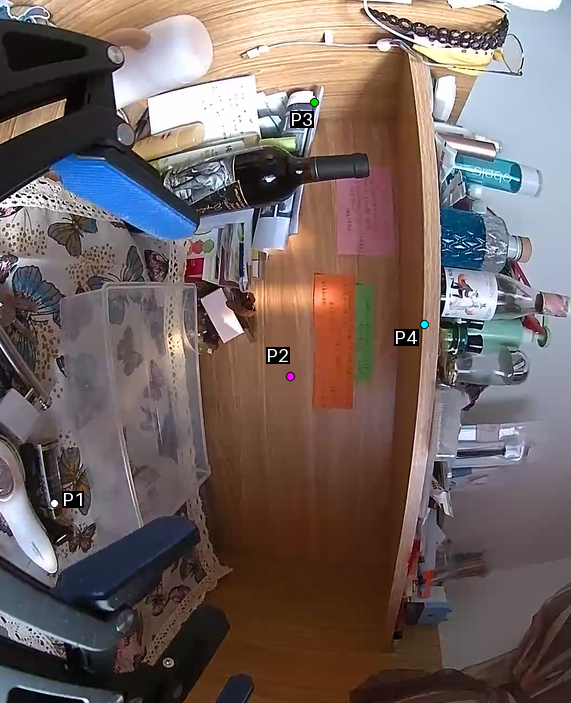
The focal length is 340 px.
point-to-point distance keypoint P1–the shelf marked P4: 15 in
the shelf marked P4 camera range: 10 in
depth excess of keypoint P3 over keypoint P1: 4 in
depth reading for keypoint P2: 21 in
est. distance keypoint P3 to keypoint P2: 16 in
